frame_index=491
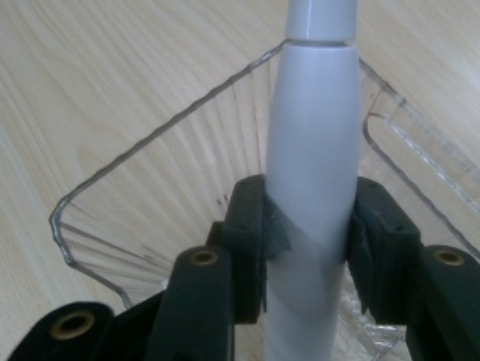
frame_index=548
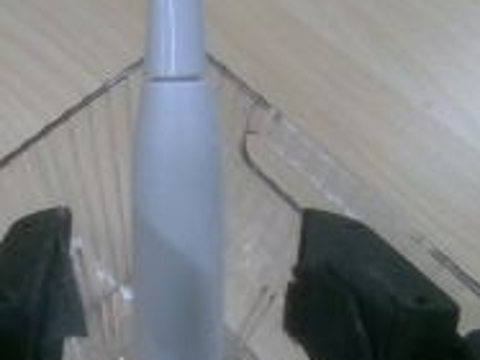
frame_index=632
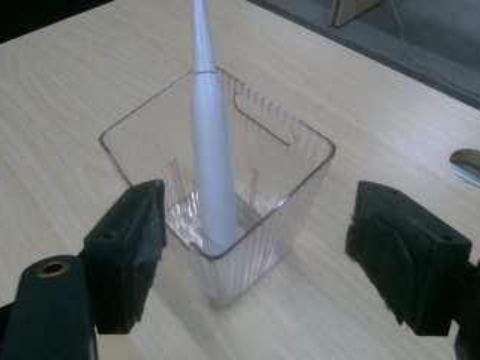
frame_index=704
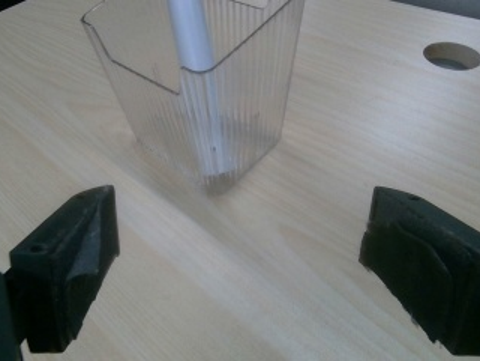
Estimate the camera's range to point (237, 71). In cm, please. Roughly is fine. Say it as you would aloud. seventeen centimetres
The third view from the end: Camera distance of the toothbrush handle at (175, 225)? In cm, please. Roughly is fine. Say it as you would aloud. thirteen centimetres
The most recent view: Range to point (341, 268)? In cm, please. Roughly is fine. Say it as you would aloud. twenty-one centimetres
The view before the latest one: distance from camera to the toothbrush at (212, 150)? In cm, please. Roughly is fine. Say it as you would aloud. twenty-one centimetres
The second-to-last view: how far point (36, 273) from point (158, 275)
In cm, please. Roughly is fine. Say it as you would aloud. twenty centimetres
